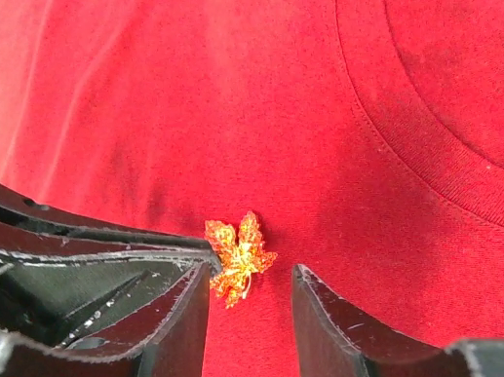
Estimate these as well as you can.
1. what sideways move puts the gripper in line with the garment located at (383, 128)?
5.3 centimetres to the right or so.
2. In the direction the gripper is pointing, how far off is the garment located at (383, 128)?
4.5 centimetres forward.
